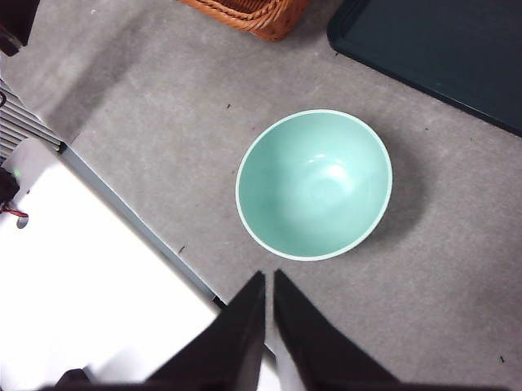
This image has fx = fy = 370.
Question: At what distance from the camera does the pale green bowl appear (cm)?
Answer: 33.0 cm

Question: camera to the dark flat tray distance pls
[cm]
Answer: 32.5 cm

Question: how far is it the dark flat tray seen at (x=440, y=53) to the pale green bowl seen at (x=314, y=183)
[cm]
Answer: 15.9 cm

